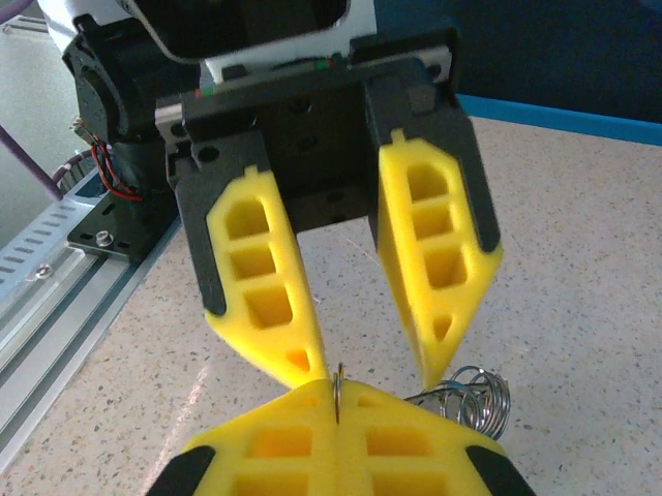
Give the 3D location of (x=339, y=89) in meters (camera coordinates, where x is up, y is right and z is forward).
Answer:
(0.047, 0.002, 0.116)

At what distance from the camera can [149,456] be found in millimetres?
237

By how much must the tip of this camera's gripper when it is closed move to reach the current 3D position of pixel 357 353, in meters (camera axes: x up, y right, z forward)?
(-0.038, 0.016, 0.195)

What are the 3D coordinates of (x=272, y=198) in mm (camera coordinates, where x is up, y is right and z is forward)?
(14, -16, 107)

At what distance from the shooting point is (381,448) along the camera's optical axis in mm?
71

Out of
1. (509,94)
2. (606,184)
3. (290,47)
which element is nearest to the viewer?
(290,47)

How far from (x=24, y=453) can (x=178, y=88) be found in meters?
0.261

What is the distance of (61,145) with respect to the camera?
1.454 feet

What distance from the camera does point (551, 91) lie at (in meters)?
0.556

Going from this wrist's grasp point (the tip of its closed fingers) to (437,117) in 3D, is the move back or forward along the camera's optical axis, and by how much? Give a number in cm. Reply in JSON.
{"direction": "forward", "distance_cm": 1.8}

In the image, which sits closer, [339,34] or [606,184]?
[339,34]

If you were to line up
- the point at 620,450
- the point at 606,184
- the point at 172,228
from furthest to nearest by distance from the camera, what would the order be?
the point at 606,184 > the point at 172,228 > the point at 620,450

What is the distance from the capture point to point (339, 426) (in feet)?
0.227

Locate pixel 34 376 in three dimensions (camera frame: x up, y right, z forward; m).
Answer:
(-0.083, -0.198, 0.266)

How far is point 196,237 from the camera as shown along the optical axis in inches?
4.10

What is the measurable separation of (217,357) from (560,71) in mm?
557

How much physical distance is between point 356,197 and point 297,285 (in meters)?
0.060

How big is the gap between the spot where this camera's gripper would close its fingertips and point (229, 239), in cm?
4.8

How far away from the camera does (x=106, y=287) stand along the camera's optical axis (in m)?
0.318

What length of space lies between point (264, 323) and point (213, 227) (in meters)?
0.029

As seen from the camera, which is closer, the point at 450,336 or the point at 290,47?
the point at 450,336

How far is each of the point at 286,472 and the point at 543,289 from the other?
0.331 meters

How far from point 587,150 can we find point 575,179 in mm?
69

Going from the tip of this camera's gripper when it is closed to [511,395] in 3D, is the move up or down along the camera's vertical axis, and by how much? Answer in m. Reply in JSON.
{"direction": "down", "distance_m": 0.062}

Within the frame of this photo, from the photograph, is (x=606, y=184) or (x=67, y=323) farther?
(x=606, y=184)

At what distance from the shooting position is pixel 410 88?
0.114 m

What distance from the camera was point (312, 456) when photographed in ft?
0.199
